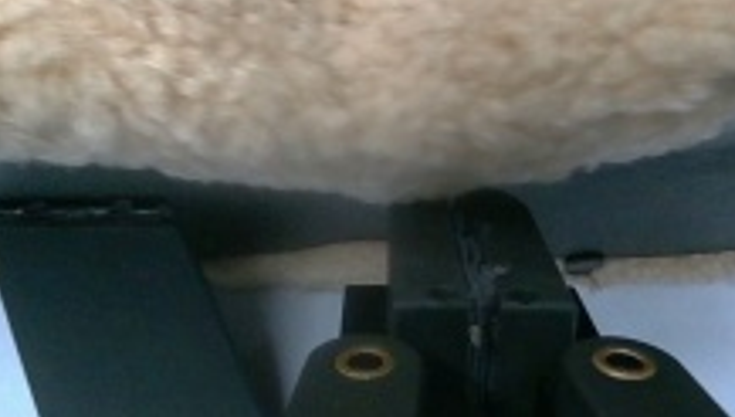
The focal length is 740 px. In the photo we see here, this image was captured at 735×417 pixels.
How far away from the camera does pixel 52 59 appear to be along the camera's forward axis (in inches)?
2.76

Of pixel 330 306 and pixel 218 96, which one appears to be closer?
pixel 218 96

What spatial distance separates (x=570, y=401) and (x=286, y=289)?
116 mm

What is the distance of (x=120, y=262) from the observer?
12.1cm

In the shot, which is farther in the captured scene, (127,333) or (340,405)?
(127,333)

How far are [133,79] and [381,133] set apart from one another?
0.084 feet

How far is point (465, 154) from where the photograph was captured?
0.08 meters

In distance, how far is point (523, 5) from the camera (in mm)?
70

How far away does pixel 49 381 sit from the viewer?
142 millimetres

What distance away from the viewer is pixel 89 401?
14.5cm

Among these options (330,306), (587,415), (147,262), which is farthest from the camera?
(330,306)

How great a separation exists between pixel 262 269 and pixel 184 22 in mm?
108

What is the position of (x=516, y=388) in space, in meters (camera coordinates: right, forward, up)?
(0.016, 0.079, -0.019)

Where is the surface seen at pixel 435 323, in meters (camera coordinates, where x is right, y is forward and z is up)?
(0.007, 0.078, -0.012)

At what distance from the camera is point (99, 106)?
0.238ft

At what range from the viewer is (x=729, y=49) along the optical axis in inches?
2.69

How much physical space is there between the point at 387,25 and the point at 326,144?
0.01m

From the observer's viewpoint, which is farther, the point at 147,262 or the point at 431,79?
the point at 147,262

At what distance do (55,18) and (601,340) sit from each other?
6.3cm

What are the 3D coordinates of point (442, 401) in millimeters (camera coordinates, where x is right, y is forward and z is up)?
(8, 81, -21)

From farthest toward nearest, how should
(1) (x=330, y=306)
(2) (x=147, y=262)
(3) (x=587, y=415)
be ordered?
(1) (x=330, y=306) → (2) (x=147, y=262) → (3) (x=587, y=415)

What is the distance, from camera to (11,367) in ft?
0.57

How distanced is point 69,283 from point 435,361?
7.2 cm
